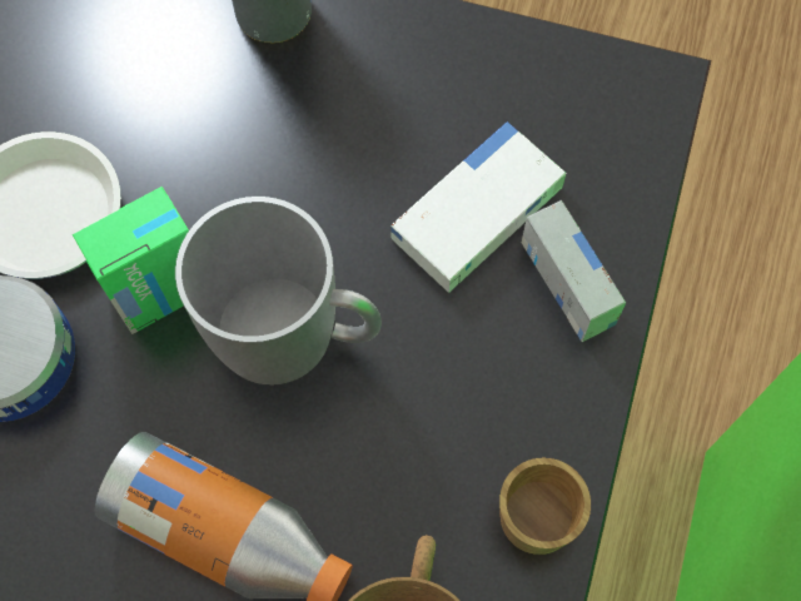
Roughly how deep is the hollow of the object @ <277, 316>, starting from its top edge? ~100 mm
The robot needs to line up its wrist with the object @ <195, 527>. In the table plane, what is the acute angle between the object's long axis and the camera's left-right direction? ~27 deg
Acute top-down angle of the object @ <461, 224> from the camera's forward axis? ~47 deg
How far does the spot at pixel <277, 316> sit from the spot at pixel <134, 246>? ~115 mm
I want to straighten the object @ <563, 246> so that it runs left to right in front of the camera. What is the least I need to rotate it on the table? ~62 deg
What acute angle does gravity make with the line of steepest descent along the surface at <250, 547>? ~80 deg
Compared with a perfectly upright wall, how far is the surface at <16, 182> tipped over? ~90 deg
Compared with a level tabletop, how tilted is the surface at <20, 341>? ~0 deg
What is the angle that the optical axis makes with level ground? ~69 deg
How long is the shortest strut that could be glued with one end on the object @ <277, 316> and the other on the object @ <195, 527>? ~56 mm
